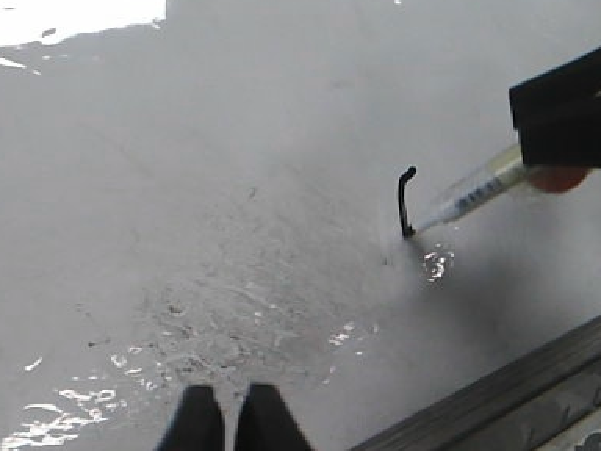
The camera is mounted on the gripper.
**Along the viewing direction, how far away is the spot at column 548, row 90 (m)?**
It's roughly 0.341 m from the lens.

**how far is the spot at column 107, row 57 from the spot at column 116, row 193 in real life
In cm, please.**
6.2 cm or so.

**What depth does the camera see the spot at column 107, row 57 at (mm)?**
About 329 mm from the camera.

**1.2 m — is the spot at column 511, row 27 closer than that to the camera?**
Yes.

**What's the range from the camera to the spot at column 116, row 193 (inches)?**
12.4 in from the camera.

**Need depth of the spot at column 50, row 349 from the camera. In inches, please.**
Looks like 11.2 in.

